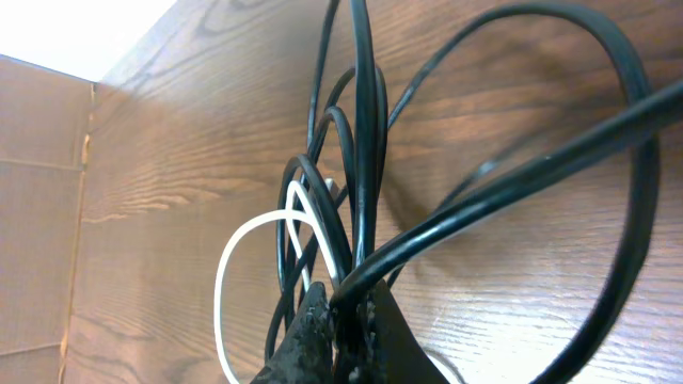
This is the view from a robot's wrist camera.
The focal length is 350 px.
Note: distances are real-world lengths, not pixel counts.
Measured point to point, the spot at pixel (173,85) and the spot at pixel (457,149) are 18 inches apart.
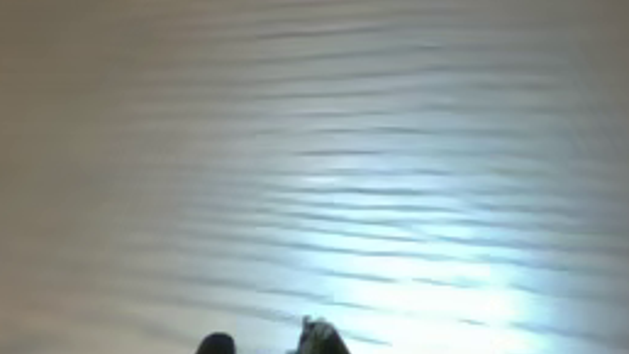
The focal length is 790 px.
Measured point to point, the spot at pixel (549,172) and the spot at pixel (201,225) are 4 inches apart.
